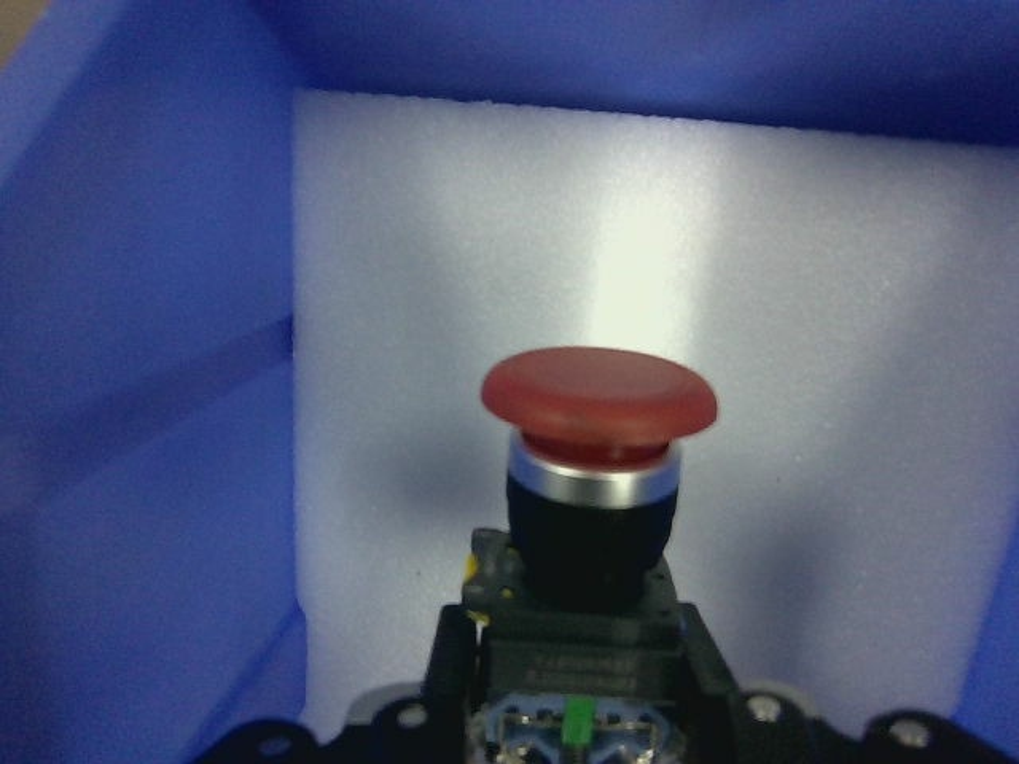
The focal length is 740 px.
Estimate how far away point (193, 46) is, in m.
0.129
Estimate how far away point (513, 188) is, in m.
0.168
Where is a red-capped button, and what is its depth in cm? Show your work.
Pixel: (593, 406)
Endpoints: (482, 400), (716, 414)
Apparent size = sqrt((716 - 482)^2 + (414 - 400)^2) = 234 px
Physical size: about 4.1 cm
Depth = focal length * physical size / apparent size = 740 * 4.1 / 234 = 13.0 cm
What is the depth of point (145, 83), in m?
0.119
